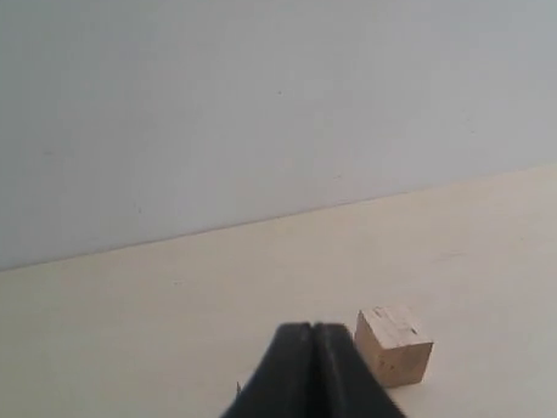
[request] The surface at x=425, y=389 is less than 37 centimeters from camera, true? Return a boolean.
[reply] false
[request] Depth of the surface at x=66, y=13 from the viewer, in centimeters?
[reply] 51.1 centimeters
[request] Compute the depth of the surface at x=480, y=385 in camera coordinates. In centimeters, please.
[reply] 53.1 centimeters
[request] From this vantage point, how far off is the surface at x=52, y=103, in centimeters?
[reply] 54.8 centimeters
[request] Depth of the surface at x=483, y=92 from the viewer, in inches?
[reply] 30.6 inches
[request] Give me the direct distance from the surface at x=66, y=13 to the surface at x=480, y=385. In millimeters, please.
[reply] 481 millimeters
